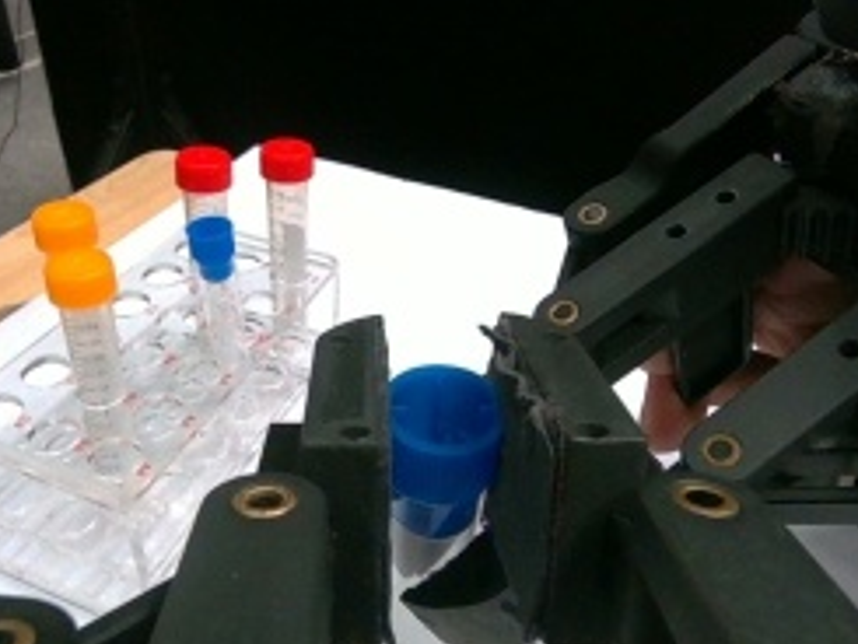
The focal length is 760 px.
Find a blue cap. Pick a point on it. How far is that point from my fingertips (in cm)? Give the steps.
Where the fingertips would meet: at (432, 408), depth ≈ 11.4 cm
Blue cap: at (443, 397), depth ≈ 9.2 cm
Forward = object depth − fingertip depth = 9.2 − 11.4 = -2.2 cm
Right of the fingertips ≈ -0.1 cm
Down from the fingertips ≈ -0.3 cm
Total distance = √(forward² + right² + down²) = √((-2.2)² + (-0.1)² + (-0.3)²) = 2.2 cm
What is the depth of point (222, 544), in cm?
6.3
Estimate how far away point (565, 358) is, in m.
0.088
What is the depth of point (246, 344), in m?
0.292
